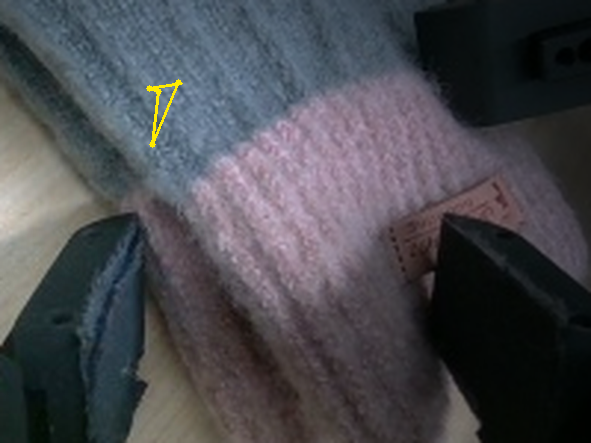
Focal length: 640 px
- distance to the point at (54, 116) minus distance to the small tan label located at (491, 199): -0.020 m
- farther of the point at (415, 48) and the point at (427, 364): The point at (415, 48)
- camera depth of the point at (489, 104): 0.124 m
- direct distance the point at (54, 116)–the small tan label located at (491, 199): 0.081 m
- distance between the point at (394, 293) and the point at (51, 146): 0.062 m
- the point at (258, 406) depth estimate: 0.106 m
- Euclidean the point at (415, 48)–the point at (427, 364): 0.066 m
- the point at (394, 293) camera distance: 0.099 m
